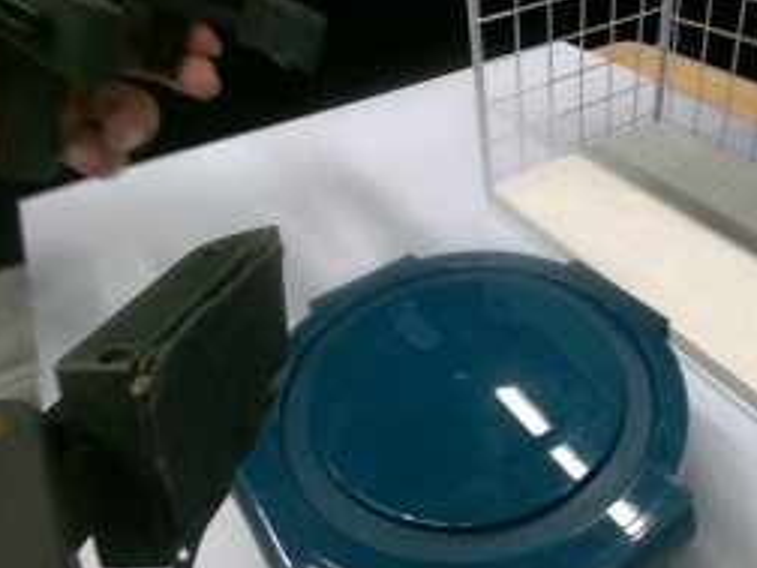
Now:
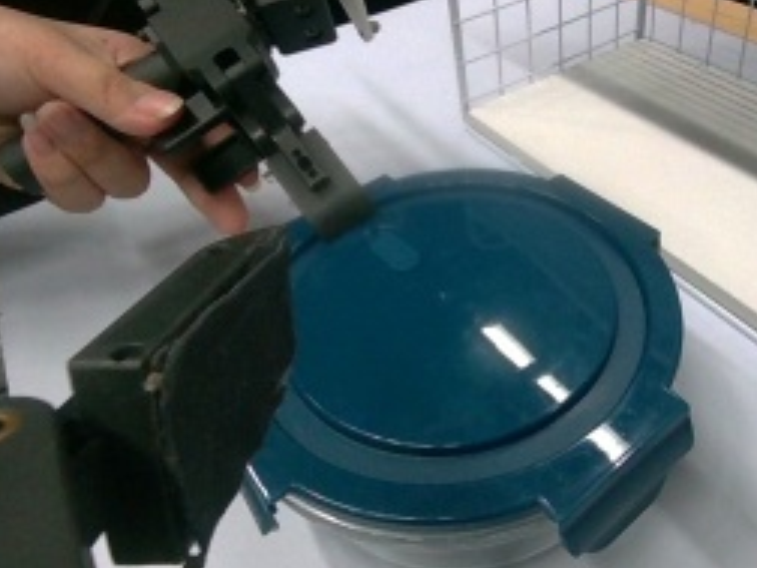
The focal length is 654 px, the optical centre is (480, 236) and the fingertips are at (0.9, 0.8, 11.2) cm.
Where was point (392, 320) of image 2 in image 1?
[412, 397]
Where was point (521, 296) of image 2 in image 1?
[536, 378]
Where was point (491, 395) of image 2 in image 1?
[503, 476]
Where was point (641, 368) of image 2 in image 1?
[647, 455]
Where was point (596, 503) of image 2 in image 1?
out of view
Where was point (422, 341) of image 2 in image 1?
[440, 419]
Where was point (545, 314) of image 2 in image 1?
[558, 397]
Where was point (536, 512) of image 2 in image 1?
out of view
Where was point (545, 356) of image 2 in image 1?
[556, 439]
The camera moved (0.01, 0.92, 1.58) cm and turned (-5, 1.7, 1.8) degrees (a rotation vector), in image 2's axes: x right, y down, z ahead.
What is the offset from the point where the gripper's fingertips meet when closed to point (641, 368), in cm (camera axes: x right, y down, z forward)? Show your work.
Same point in image 1: (647, 455)
Lens distortion: small
With the camera's turn undone = (647, 455) rotated by (5, -1.7, -1.8) degrees = (628, 387)
Disparity in y = 387 - 368 = 19 px
Pixels from centre = 387 - 236 = 151 px
Depth = (focal length * move down - pixels from centre * move ahead) / disparity = (654 * 0.92 - 151 * 1.58) / 19 = (601.68 - 238.58) / 19 = 363.1 / 19 = 19.1 cm
Right of the camera = (x - centre x) * depth / focal length = (641 - 480) * 19.1 / 654 = 4.7 cm
Down from the camera = (y - centre y) * depth / focal length = (368 - 236) * 19.1 / 654 = 3.9 cm
From the fingertips = (right, down, depth) - fingertips = (4.7, 3.9, 19.1) - (0.9, 0.8, 11.2) = (3.8, 3.1, 7.9) cm
Is that point where the fingertips would close? no
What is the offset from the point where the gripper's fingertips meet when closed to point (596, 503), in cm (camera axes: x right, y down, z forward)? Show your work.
Same point in image 1: out of view, so can't triangulate
Depth ~ 15.9 cm
Right of the camera = (x - centre x) * depth / focal length = (596 - 480) * 15.9 / 654 = 2.8 cm
Down from the camera = (y - centre y) * depth / focal length = (503 - 236) * 15.9 / 654 = 6.5 cm
From the fingertips = (right, down, depth) - fingertips = (2.8, 6.5, 15.9) - (0.9, 0.8, 11.2) = (1.9, 5.7, 4.7) cm
Is that point where the fingertips would close? no
